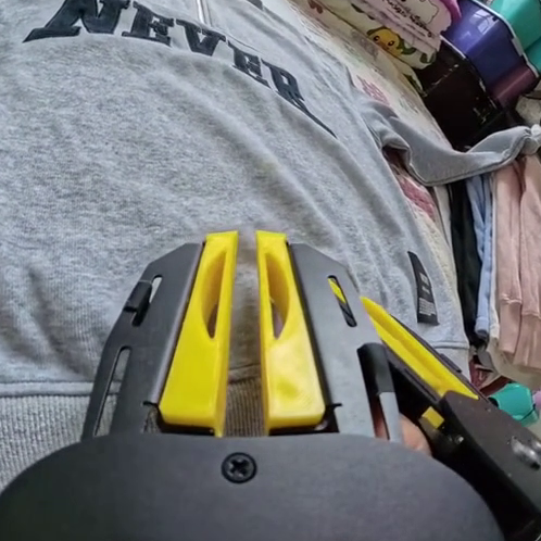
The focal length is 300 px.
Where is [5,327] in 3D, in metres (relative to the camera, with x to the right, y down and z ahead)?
(-0.136, 0.035, 0.121)

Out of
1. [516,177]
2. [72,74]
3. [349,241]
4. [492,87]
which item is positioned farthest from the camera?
[492,87]

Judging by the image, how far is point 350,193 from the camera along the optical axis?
0.374 metres

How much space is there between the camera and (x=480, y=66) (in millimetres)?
1493

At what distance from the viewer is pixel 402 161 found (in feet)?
2.058

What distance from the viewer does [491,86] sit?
5.277ft

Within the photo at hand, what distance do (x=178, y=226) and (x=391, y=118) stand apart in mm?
725

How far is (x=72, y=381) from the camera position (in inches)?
5.25

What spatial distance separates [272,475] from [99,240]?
171 millimetres

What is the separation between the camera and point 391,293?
1.091ft

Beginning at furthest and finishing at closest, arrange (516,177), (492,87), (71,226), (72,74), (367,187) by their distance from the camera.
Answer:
(492,87) > (516,177) > (367,187) > (72,74) > (71,226)

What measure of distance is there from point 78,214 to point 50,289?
0.183 ft

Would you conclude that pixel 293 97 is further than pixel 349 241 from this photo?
Yes

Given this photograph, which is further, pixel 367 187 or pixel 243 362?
pixel 367 187

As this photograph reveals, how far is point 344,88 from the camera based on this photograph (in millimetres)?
570

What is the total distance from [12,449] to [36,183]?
0.518 ft

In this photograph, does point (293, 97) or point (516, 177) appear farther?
point (516, 177)

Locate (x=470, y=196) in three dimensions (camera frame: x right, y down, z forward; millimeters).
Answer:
(464, -155, 605)

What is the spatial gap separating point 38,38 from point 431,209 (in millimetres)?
726

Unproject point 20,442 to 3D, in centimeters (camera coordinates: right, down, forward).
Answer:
(-11.6, 8.8, 10.3)

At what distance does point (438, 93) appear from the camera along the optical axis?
65.11 inches

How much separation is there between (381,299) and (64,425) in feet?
0.973

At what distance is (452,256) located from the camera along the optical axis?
568 millimetres
